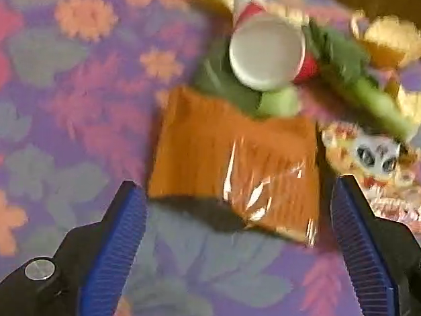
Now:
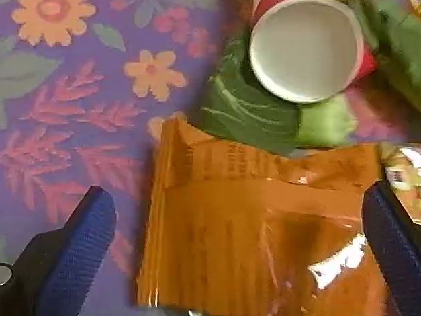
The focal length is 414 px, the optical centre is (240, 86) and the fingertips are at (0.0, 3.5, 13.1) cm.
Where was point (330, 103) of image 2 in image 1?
[284, 92]
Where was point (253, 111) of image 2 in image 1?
[229, 89]
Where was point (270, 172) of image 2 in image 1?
[240, 122]
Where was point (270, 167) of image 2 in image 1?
[240, 119]
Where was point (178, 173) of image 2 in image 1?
[180, 115]
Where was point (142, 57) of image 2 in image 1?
[152, 52]
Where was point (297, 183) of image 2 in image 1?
[257, 130]
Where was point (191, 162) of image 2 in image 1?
[189, 109]
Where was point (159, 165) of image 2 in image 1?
[166, 114]
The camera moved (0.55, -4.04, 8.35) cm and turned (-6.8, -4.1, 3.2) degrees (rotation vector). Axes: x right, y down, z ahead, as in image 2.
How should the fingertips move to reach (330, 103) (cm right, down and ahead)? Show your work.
In image 1: (284, 92)
Lens distortion: small
Without the rotation = (284, 92) rotated by (6.8, 4.1, -3.2) degrees = (313, 39)
Shift in y = 39 - 103 = -64 px
Pixels from centre = 39 - 86 = -47 px
Depth = (focal length · move down - pixels from centre · move ahead) / shift = (414 · (-4.04) - (-47) · 8.35) / (-64) = (-1672.56 - (-392.45)) / (-64) = -1280.11 / (-64) = 20.0 cm
Right of the camera = (x - centre x) · depth / focal length = (330 - 240) · 20.0 / 414 = 4.3 cm
Down from the camera = (y - centre y) · depth / focal length = (103 - 86) · 20.0 / 414 = 0.8 cm
From the fingertips = (right, down, depth) - fingertips = (4.3, 0.8, 20.0) - (0.0, 3.5, 13.1) = (4.3, -2.7, 6.9) cm
If I closed now, would that point be between the fingertips? no
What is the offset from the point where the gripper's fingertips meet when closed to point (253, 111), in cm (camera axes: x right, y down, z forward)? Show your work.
In image 1: (229, 89)
Lens distortion: small
Without the rotation = (229, 89) rotated by (6.8, 4.1, -3.2) degrees = (257, 39)
Shift in y = 39 - 111 = -72 px
Pixels from centre = 39 - 86 = -47 px
Depth = (focal length · move down - pixels from centre · move ahead) / shift = (414 · (-4.04) - (-47) · 8.35) / (-72) = (-1672.56 - (-392.45)) / (-72) = -1280.11 / (-72) = 17.8 cm
Right of the camera = (x - centre x) · depth / focal length = (253 - 240) · 17.8 / 414 = 0.6 cm
Down from the camera = (y - centre y) · depth / focal length = (111 - 86) · 17.8 / 414 = 1.1 cm
From the fingertips = (right, down, depth) - fingertips = (0.6, 1.1, 17.8) - (0.0, 3.5, 13.1) = (0.6, -2.4, 4.7) cm
If I closed now, would that point be between the fingertips? no
